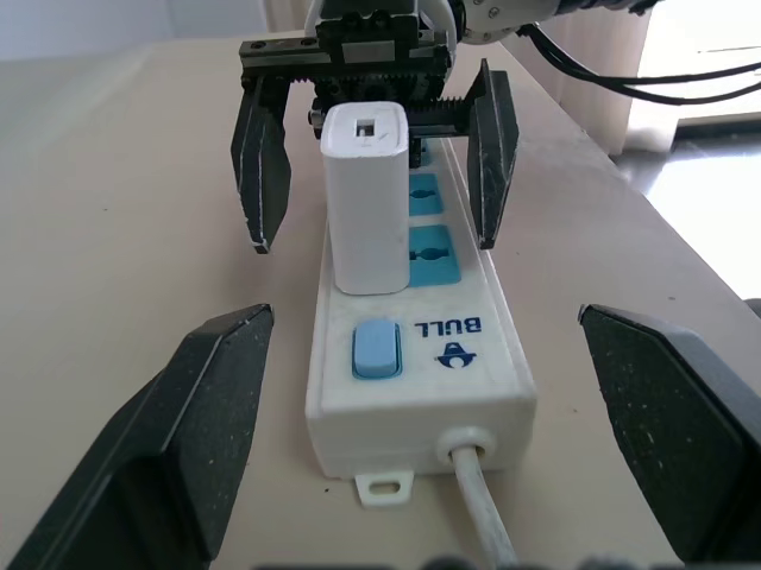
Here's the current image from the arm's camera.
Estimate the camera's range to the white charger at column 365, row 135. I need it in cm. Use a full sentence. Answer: From the lens, the white charger at column 365, row 135 is about 12.9 cm away.
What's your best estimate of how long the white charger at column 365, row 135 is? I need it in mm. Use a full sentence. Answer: In the real world, the longest dimension of the white charger at column 365, row 135 is about 57 mm.
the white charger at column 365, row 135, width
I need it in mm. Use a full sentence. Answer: The width of the white charger at column 365, row 135 is 23 mm.
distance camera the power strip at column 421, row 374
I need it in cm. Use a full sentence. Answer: From where the picture was taken, the power strip at column 421, row 374 is about 12.2 cm away.
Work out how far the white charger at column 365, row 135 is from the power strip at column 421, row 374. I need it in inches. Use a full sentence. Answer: The direct distance between the white charger at column 365, row 135 and the power strip at column 421, row 374 works out to 2.6 in.
